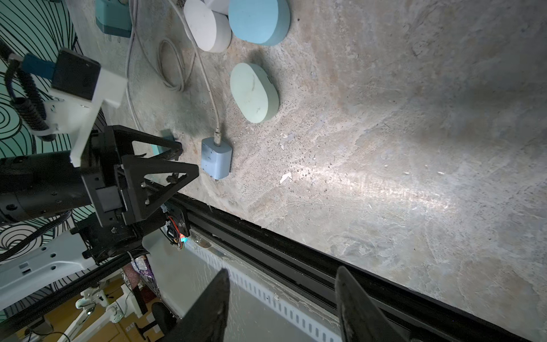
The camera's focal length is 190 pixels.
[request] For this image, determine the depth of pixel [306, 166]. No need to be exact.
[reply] The depth is 21 centimeters.
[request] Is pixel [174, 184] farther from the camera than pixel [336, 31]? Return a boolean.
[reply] True
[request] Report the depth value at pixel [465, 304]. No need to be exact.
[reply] Approximately 17 centimeters.
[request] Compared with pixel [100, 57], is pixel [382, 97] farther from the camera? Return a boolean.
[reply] False
